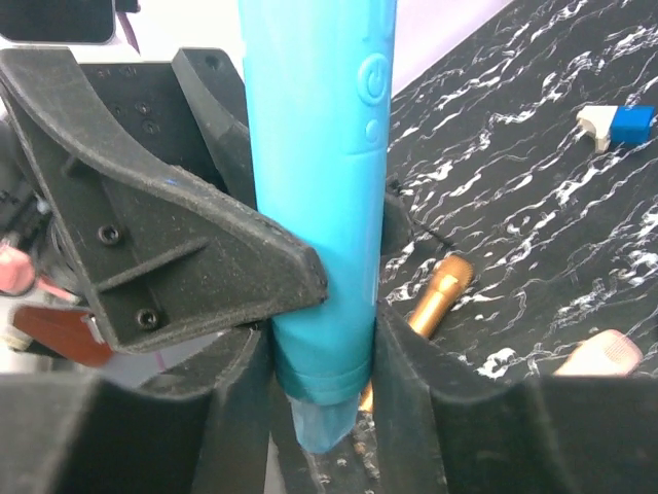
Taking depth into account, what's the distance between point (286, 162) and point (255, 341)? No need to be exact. Roughly 0.04 m.
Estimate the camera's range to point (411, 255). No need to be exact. Roughly 0.62 m.
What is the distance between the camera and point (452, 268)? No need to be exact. Roughly 0.53 m.
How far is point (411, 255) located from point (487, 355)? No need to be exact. Roughly 0.19 m.
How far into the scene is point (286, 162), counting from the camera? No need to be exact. Roughly 0.09 m.
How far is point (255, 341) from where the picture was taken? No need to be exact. Roughly 0.10 m.
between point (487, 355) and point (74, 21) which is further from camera Point (487, 355).
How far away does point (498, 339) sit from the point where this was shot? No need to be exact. Roughly 0.50 m.
